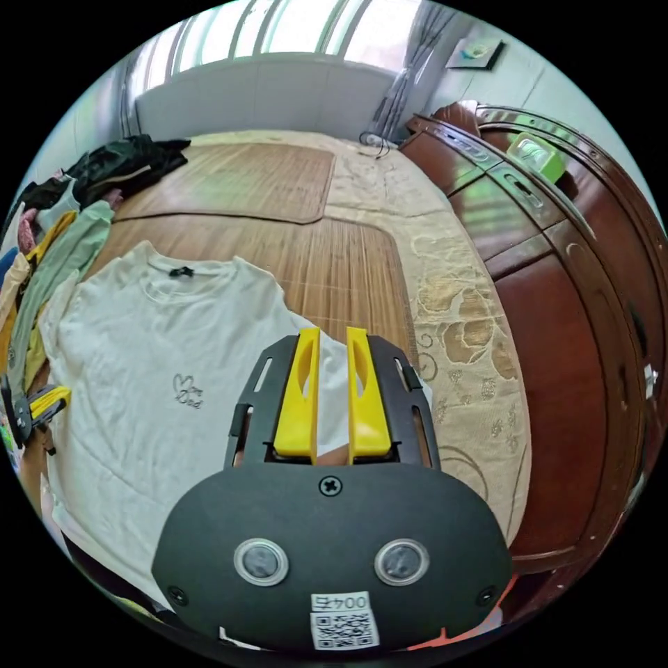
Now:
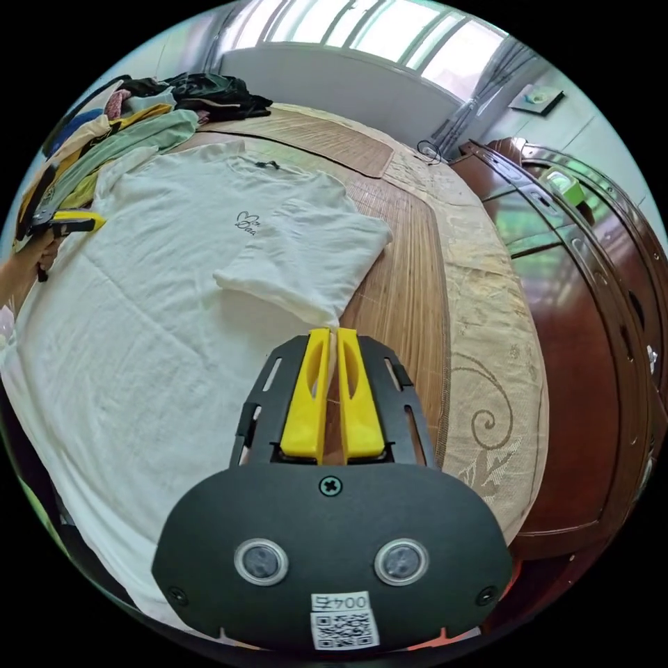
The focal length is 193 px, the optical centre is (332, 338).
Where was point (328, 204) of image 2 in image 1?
[257, 316]
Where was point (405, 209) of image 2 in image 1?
[358, 258]
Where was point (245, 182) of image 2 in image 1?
[164, 318]
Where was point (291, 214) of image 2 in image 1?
[222, 358]
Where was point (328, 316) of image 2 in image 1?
hidden
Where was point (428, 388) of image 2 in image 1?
hidden
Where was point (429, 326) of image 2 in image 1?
hidden
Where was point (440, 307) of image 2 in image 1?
hidden
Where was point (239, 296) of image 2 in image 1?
hidden
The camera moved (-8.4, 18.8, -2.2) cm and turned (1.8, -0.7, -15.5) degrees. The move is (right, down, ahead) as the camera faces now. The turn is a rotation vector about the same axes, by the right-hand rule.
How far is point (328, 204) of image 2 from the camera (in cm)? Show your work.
In image 1: (257, 316)
Lens distortion: too large to triangulate
Depth ≈ 29.9 cm
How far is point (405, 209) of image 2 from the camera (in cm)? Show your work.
In image 1: (358, 258)
Lens distortion: too large to triangulate
Depth ≈ 39.2 cm
